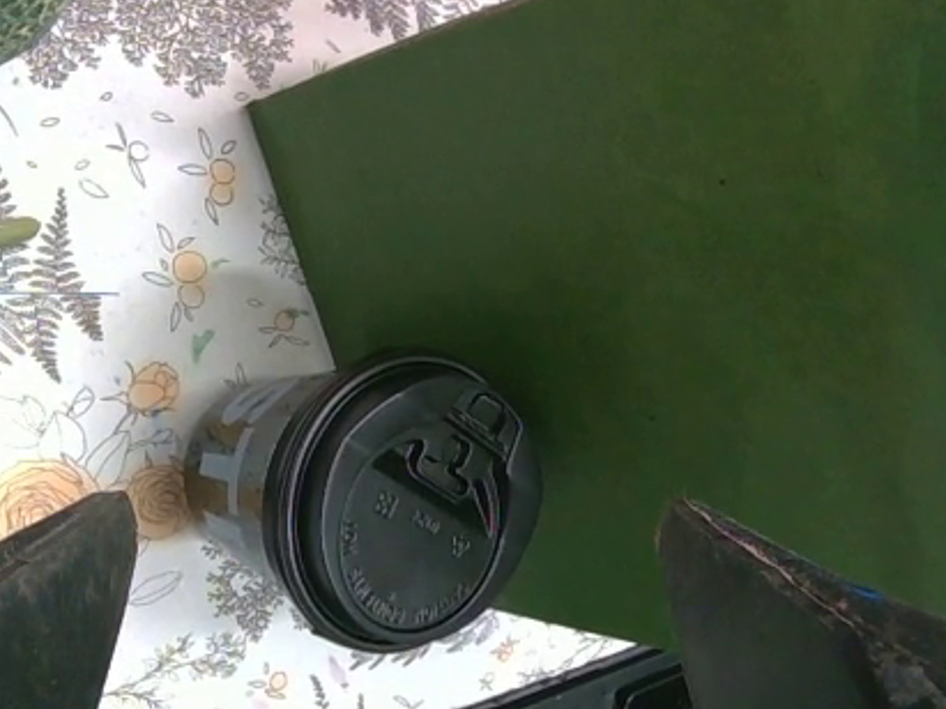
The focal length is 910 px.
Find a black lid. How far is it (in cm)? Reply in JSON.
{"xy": [406, 477], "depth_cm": 25.2}
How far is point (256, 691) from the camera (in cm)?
34.6
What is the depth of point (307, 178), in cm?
31.3
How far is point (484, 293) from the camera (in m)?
0.272
